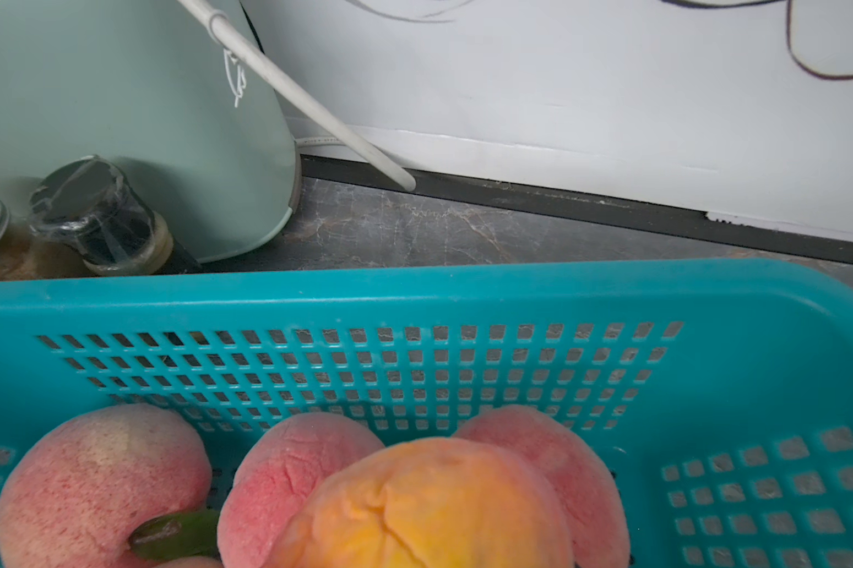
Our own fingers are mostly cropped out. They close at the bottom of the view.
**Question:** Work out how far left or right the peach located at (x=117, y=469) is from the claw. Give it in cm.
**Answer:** Looks like 12cm left.

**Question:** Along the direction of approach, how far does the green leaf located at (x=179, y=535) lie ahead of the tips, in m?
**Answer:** Approximately 0.03m.

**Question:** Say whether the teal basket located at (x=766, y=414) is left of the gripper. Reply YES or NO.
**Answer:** NO.

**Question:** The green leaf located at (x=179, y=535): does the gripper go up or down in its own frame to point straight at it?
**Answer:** Go down.

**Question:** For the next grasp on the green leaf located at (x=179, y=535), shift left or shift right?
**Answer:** The green leaf located at (x=179, y=535)? left.

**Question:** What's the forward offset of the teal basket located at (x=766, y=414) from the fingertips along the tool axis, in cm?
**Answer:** Approximately 5cm.

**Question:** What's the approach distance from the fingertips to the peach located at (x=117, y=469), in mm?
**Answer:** Roughly 40mm ahead of the tips.

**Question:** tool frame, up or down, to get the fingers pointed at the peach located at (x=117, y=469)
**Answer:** Shift down.

